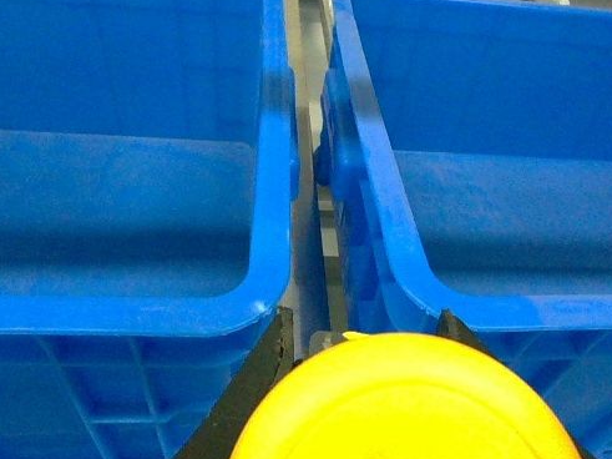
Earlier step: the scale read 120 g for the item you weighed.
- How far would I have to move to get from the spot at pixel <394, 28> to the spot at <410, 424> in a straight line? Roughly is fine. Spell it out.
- forty centimetres
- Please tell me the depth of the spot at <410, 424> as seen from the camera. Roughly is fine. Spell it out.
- seven centimetres
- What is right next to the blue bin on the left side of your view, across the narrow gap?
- another blue bin
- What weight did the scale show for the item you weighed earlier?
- 120 g
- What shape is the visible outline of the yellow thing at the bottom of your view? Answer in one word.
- Round
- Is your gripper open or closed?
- I can't tell for sure, because the yellow object at the bottom of the view hides most of the gripper.
